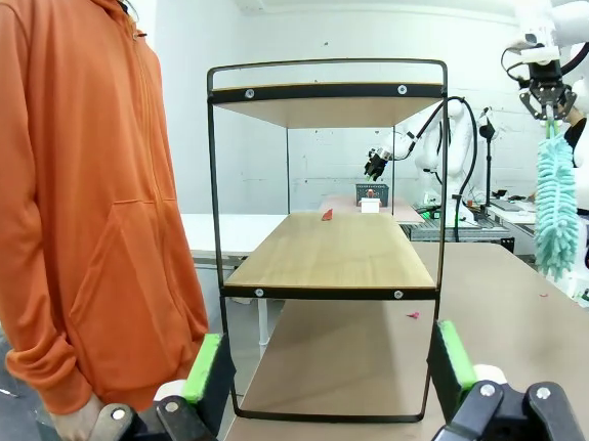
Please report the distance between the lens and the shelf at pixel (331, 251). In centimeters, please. 43.5 centimeters.
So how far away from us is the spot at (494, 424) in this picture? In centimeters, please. 8.4 centimeters.
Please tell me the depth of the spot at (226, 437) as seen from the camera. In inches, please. 13.2 inches.
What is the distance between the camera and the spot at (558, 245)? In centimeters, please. 37.9 centimeters.
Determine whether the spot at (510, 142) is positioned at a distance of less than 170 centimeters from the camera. No.
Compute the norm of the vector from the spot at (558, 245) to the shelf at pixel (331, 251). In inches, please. 11.5 inches.
